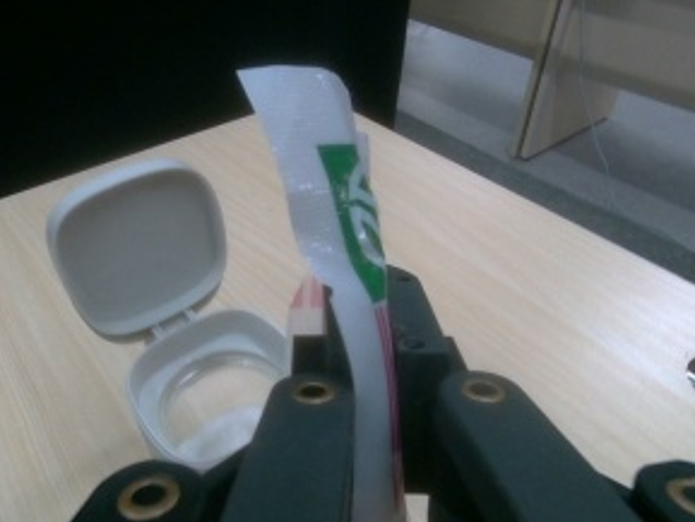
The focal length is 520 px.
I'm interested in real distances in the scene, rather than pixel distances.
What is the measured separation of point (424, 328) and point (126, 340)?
0.191m

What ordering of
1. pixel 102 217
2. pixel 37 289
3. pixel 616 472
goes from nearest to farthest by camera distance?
pixel 102 217, pixel 616 472, pixel 37 289

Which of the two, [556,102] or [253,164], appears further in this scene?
[556,102]

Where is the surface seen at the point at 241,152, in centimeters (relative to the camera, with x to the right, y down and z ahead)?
(-11.8, -12.0, 57.5)

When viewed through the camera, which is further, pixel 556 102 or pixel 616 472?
pixel 556 102

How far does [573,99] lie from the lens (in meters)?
1.855

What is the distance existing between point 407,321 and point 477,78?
8.265 ft

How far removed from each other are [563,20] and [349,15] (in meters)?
0.761

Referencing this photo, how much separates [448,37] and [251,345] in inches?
112.82

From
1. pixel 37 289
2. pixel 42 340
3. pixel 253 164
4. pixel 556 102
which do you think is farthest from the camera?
pixel 556 102

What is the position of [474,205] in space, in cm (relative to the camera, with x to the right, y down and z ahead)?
(12.2, -5.3, 51.5)

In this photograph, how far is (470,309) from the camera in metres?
0.405

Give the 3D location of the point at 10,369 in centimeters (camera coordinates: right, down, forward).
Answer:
(-23.4, 7.5, 34.5)

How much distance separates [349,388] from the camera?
0.074m

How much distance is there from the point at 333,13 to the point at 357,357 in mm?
1149

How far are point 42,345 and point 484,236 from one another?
0.371 meters

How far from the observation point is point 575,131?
198.6 cm

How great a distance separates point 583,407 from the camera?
1.117 feet

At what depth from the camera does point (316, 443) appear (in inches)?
2.43

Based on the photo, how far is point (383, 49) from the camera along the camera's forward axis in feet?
4.213

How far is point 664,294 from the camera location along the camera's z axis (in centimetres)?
42.6

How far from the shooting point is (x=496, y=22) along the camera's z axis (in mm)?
1716
